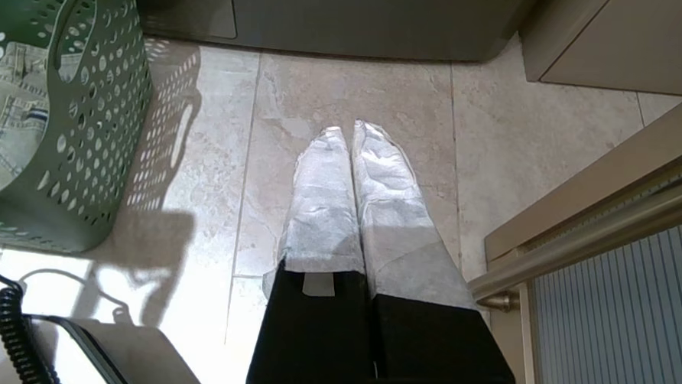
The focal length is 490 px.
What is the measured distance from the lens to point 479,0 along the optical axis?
2.264 feet

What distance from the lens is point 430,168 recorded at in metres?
0.79

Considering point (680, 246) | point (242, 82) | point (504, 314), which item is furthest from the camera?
point (242, 82)

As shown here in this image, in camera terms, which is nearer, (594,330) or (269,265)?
(594,330)

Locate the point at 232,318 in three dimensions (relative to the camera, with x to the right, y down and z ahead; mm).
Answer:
(-150, 171, 675)

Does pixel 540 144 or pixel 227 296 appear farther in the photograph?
pixel 540 144

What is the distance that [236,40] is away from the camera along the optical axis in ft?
2.56

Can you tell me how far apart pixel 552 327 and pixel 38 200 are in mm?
548

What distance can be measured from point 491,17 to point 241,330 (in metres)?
0.57

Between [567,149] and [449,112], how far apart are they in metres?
0.20

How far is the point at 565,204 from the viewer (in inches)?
21.08

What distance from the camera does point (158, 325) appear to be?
65.9 cm

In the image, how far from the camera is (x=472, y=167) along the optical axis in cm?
79.4

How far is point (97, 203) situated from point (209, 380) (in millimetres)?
270

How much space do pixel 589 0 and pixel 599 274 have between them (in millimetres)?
399

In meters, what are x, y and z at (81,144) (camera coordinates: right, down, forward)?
(-0.279, -0.051, 0.507)

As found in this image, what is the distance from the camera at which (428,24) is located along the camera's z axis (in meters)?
0.74

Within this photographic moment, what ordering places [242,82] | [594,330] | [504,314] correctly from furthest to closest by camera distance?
[242,82]
[504,314]
[594,330]

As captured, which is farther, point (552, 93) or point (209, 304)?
point (552, 93)

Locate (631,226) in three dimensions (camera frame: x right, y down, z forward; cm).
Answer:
(19.1, 2.2, 34.0)

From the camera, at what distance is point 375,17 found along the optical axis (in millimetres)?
722

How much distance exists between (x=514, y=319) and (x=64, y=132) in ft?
1.84

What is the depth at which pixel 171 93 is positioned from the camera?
77.6 centimetres
